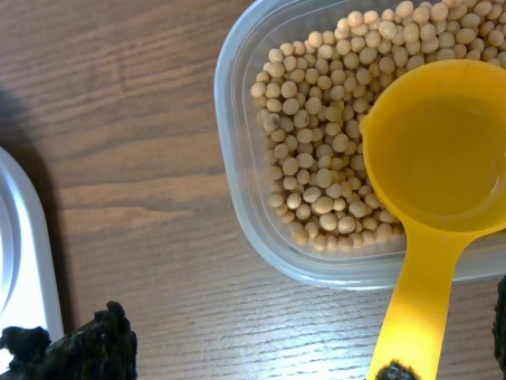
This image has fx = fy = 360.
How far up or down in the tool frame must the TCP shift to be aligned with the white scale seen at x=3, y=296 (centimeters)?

Down by 6.8 centimeters

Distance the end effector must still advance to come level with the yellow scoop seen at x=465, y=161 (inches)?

Around 2.7 inches

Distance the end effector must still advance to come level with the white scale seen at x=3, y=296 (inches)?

Around 3.7 inches

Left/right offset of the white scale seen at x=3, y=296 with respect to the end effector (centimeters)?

Left by 17.5 centimeters

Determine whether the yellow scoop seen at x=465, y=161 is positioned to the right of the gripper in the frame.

Yes

